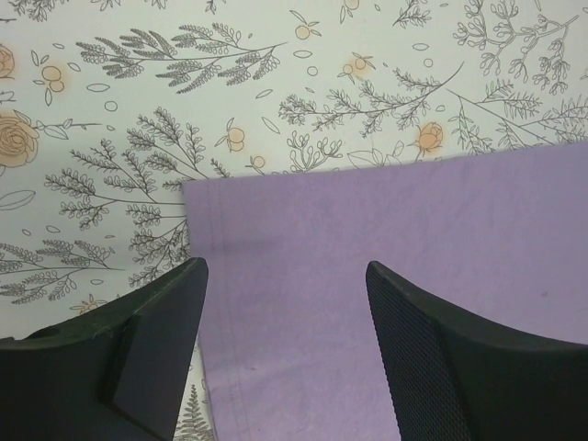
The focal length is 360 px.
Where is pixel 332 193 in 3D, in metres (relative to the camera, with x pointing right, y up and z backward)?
(0.029, 0.019, -0.228)

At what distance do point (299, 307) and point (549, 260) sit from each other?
0.200m

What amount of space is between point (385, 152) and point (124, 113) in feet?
0.519

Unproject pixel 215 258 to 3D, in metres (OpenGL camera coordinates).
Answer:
(-0.043, -0.021, -0.217)

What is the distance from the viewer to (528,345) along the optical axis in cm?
6.3

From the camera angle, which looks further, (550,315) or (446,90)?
(550,315)

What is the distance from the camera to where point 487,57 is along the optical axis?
0.241m

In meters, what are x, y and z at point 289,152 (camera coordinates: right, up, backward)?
(0.002, 0.044, -0.220)

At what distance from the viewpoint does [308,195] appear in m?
0.225

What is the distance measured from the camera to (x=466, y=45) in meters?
0.237

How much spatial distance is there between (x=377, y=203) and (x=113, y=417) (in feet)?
0.641

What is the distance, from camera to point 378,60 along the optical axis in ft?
0.738

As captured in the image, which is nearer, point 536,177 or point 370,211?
point 370,211

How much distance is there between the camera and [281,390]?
238mm

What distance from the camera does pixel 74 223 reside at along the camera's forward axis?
19.8cm

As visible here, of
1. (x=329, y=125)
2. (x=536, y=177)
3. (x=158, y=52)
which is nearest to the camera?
(x=158, y=52)

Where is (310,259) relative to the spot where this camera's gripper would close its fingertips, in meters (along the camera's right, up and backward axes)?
(0.016, -0.005, -0.081)

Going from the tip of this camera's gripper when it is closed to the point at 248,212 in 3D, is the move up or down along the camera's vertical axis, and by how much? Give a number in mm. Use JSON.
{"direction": "up", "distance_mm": 25}

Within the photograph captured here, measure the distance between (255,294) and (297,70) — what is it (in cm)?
13.9

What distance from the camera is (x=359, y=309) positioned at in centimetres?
24.3

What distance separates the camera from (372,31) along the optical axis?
0.728 feet

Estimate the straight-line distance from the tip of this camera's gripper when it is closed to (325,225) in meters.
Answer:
0.087

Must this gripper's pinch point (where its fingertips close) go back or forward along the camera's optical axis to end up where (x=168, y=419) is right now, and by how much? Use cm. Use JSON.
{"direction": "back", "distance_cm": 4.3}

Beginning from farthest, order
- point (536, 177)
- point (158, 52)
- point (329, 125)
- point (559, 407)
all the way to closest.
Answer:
1. point (536, 177)
2. point (329, 125)
3. point (158, 52)
4. point (559, 407)

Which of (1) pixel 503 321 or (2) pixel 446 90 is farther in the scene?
(1) pixel 503 321

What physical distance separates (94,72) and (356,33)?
15.3 centimetres

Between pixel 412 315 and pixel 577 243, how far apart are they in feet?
0.880
